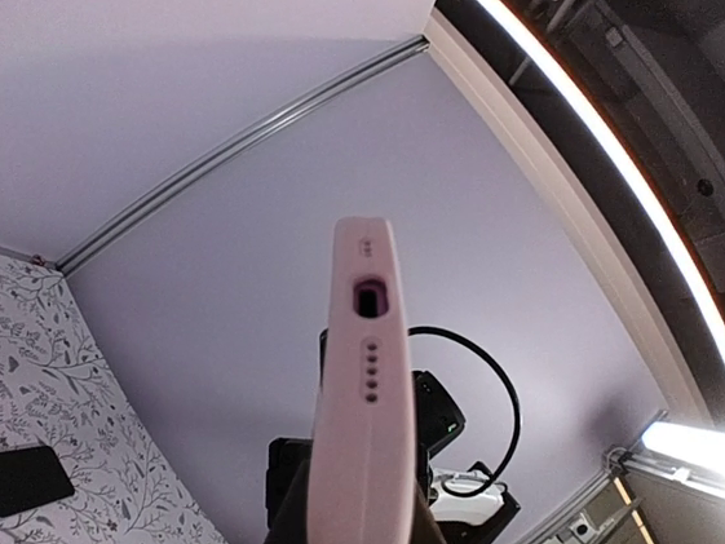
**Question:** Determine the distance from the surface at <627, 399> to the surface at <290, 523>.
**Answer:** Roughly 101.9cm.

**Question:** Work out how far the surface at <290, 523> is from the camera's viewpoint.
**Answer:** The camera is 6.8cm from the surface at <290, 523>.

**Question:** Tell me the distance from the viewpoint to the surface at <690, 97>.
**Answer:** The camera is 172.9cm from the surface at <690, 97>.

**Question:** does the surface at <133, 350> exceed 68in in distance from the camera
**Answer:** no

